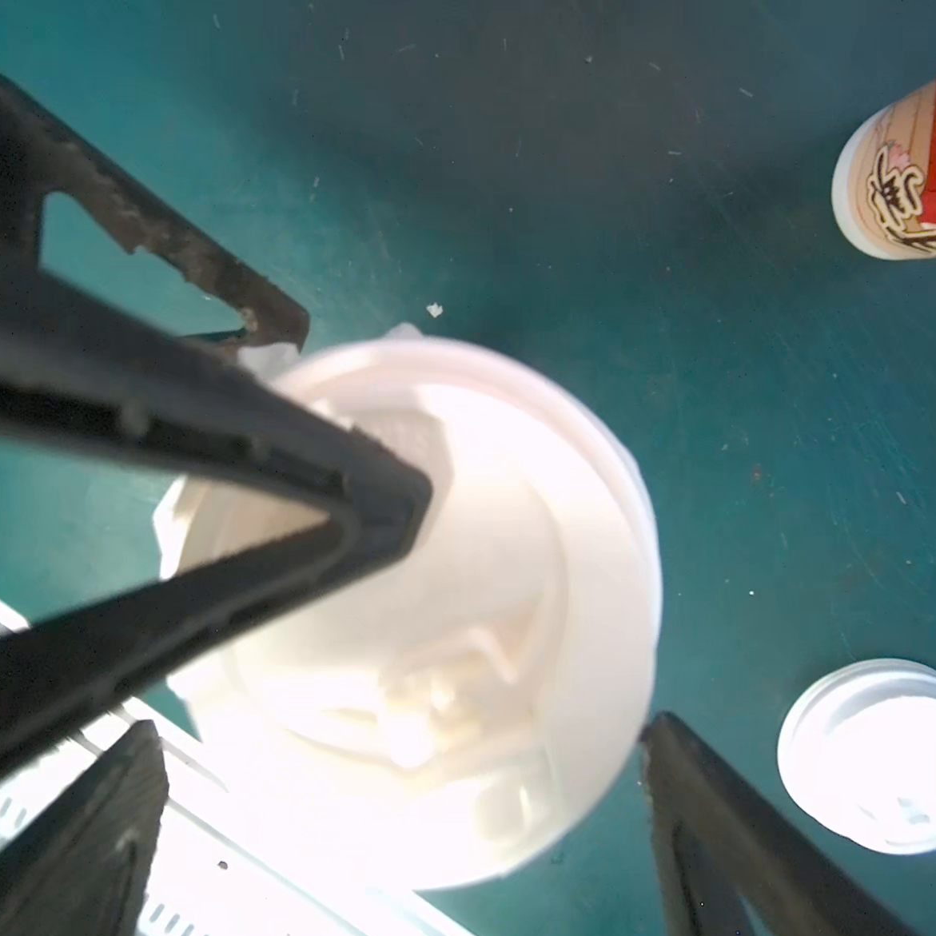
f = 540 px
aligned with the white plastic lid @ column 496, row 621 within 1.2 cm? no
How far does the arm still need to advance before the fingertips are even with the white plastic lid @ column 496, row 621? Around 0.4 in forward.
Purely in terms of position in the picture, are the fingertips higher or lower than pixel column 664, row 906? In the picture, the fingertips appear higher than pixel column 664, row 906.
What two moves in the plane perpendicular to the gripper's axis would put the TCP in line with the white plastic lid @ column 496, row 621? Shift 0.7 in right and 0.9 in up.
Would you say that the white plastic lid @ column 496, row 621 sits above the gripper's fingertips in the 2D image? Yes.
